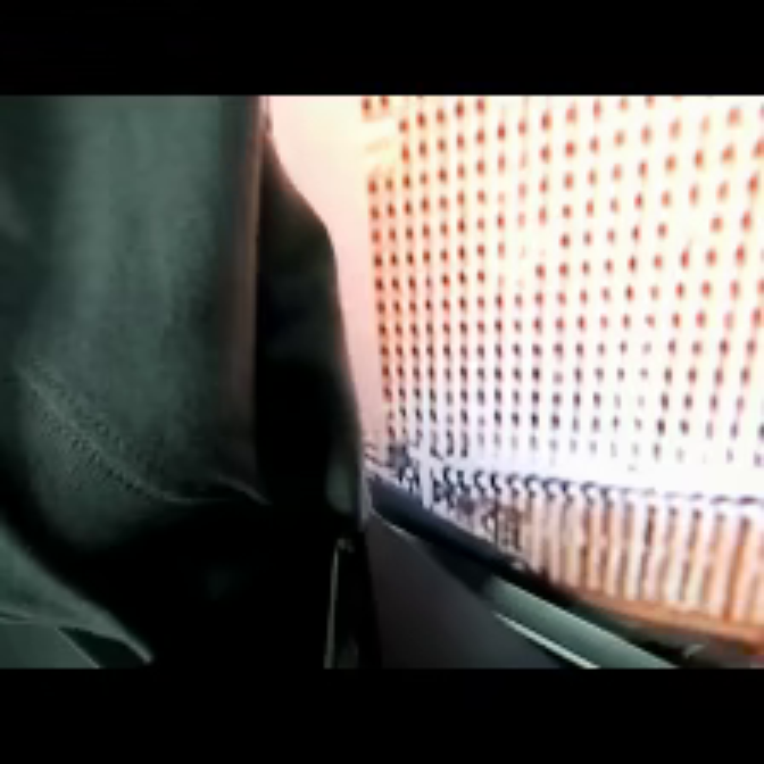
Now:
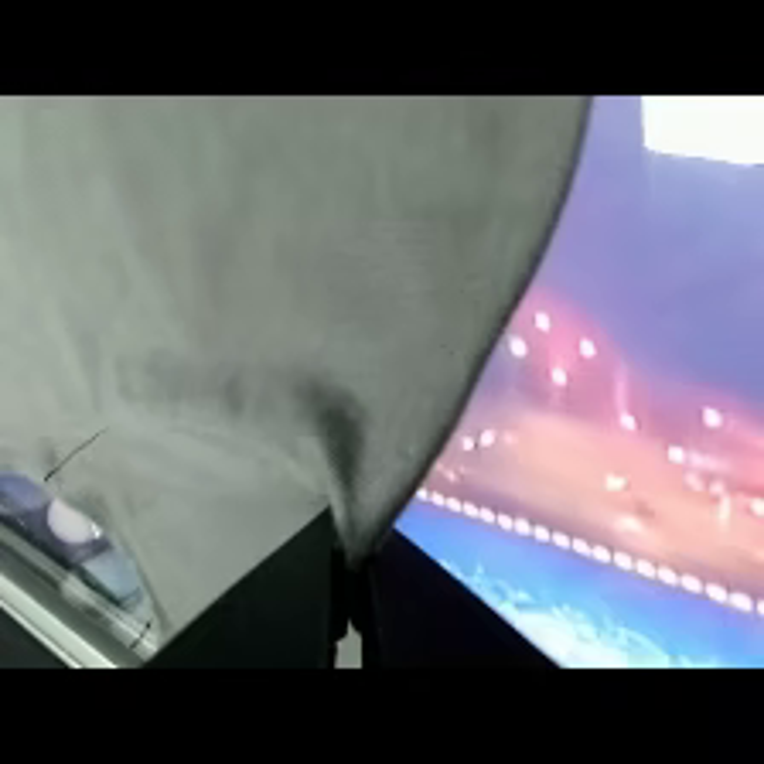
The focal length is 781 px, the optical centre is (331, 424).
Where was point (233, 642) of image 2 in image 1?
on the gripper
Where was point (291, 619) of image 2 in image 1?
on the gripper
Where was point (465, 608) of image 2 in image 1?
on the gripper
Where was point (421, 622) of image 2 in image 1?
on the gripper
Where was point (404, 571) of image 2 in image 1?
on the gripper
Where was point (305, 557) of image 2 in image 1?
on the gripper
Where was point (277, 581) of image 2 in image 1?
on the gripper
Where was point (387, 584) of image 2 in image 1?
on the gripper
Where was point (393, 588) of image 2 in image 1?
on the gripper
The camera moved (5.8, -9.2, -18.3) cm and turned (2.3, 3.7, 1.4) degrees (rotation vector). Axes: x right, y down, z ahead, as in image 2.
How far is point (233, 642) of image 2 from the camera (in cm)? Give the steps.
In image 1: it moves with the camera, so can't triangulate
Depth by eye ≈ 10.4 cm
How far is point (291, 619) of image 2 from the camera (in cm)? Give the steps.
In image 1: it moves with the camera, so can't triangulate
Depth by eye ≈ 11.1 cm
